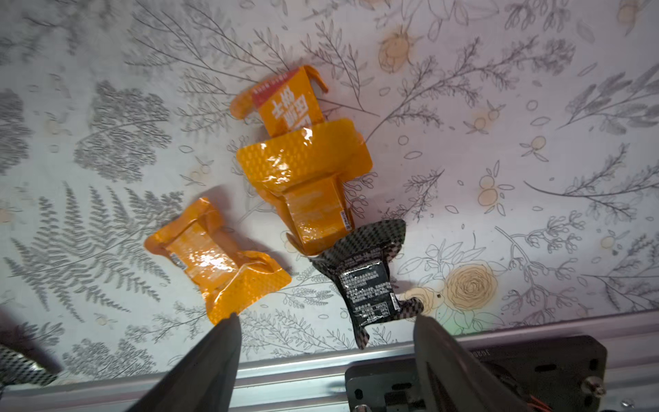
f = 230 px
(1) How far forward along the tool axis does the black cookie @ (371, 285) sit relative to the gripper's fingertips? Give it in inches. Roughly is fine. Digits only.
Solution: 2
(2) How far forward along the tool axis does the metal rail @ (285, 370) sit relative to the gripper's fingertips? Give it in inches. Roughly is fine. Digits only.
Solution: 2
(3) For pointing straight at the metal rail @ (285, 370), is the needed shift up or down in the camera frame?
Solution: down
